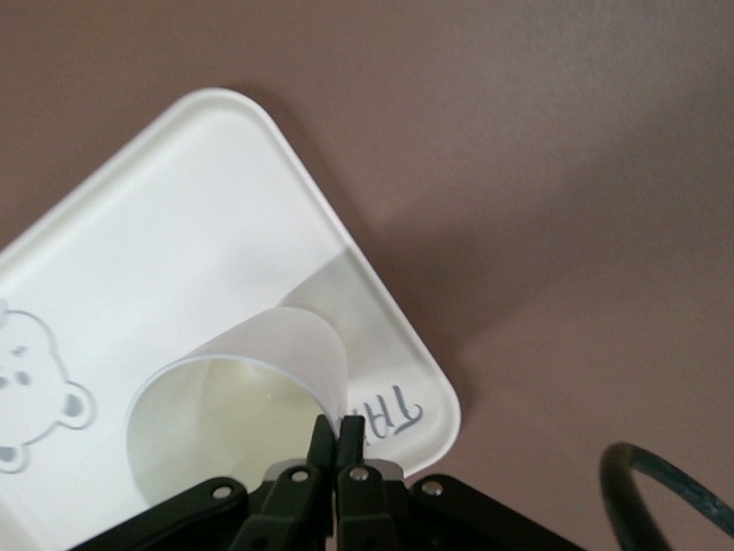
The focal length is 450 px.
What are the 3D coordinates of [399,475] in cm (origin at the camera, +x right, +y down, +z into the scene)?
(0.9, 5.7, 12.8)

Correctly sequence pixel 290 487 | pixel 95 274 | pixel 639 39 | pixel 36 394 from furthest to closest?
pixel 36 394 > pixel 95 274 > pixel 639 39 > pixel 290 487

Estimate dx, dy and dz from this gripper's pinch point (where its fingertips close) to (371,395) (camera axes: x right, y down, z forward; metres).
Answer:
(0.011, 0.004, 0.076)

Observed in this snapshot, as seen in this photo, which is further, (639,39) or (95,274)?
(95,274)

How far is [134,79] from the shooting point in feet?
0.737

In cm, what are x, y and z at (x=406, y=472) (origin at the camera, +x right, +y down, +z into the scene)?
(2.0, 10.5, 23.7)

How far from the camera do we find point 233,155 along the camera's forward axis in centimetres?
22.1

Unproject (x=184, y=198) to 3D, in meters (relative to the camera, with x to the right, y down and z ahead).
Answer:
(-0.097, -0.041, 0.230)

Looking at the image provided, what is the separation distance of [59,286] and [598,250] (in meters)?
0.291

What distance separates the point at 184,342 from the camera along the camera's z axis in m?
0.250

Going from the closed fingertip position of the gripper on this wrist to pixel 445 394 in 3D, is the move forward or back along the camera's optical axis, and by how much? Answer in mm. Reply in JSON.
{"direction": "forward", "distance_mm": 68}

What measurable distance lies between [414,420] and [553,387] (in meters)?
0.075

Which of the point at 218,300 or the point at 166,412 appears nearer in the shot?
the point at 166,412

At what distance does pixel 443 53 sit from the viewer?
205mm

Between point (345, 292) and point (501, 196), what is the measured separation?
0.297ft

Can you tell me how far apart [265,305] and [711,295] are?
0.222m

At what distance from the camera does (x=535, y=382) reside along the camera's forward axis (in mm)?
232

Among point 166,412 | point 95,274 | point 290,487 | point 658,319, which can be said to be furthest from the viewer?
point 95,274

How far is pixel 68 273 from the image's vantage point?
249mm

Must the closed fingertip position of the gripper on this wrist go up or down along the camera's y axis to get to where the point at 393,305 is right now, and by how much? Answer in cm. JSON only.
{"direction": "up", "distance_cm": 4.5}

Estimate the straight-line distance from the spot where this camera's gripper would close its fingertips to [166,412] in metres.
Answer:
0.065

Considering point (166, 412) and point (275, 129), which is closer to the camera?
point (166, 412)

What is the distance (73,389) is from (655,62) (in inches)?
13.94

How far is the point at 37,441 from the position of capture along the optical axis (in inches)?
10.95

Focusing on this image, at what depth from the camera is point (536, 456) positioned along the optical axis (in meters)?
0.240

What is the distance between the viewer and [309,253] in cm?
22.8

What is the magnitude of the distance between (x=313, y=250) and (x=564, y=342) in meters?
0.136
